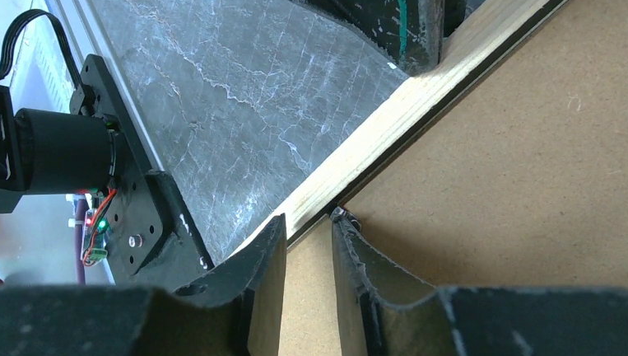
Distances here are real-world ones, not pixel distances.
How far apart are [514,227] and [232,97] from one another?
165 millimetres

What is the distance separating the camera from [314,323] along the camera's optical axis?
16.2 centimetres

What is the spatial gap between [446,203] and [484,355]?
10.2 cm

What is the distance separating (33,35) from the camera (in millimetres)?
435

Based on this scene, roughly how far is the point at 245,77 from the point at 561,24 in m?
0.153

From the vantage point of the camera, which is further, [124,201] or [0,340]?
[124,201]

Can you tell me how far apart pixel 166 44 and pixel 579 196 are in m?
0.265

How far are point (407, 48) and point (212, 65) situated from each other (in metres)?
0.154

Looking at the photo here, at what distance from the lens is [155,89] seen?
0.886 feet

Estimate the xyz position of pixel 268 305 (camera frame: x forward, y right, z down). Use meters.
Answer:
(0.089, -0.011, 0.032)

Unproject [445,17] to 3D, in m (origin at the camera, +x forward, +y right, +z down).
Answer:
(0.114, 0.042, -0.051)

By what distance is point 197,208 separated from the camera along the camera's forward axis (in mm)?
237

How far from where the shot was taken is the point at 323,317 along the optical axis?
0.159 meters

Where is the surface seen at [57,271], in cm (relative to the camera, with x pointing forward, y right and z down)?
(39.6, -29.0, 10.6)

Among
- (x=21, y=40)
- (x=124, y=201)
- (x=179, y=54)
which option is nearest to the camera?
(x=179, y=54)

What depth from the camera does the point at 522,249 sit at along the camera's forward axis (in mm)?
112

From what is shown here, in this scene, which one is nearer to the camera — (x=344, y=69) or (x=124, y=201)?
(x=344, y=69)

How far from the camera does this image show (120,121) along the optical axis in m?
0.284

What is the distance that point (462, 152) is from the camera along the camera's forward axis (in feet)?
0.404

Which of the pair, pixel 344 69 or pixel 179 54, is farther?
pixel 179 54

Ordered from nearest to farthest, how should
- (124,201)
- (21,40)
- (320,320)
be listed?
(320,320) < (124,201) < (21,40)

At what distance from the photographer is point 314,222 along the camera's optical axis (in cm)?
16.0
